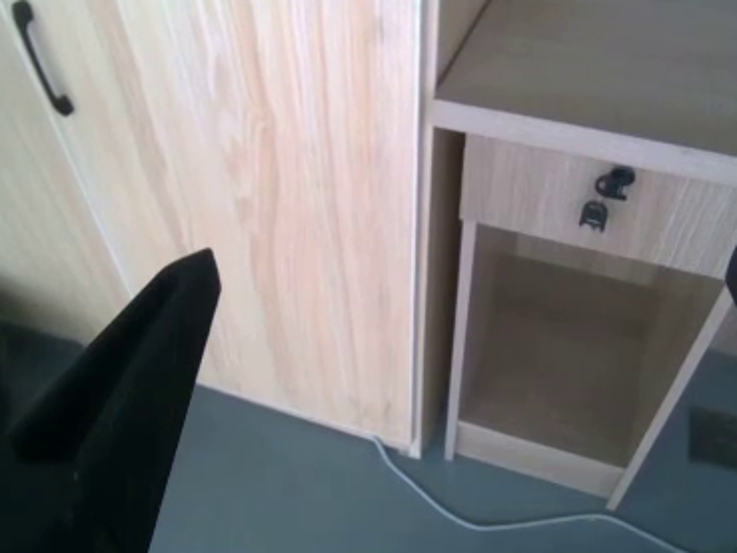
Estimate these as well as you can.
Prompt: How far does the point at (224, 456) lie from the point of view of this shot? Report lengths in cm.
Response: About 112.9 centimetres.

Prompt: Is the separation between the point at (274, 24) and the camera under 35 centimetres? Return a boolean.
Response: False

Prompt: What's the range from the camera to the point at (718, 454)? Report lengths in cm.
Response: About 108.6 centimetres.

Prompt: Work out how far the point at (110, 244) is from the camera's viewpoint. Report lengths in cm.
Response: About 92.2 centimetres.

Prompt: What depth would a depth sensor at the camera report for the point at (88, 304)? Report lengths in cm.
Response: About 106.7 centimetres.

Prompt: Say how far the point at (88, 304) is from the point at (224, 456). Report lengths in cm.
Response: About 33.2 centimetres.

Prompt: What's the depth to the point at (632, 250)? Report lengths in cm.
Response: About 64.3 centimetres.

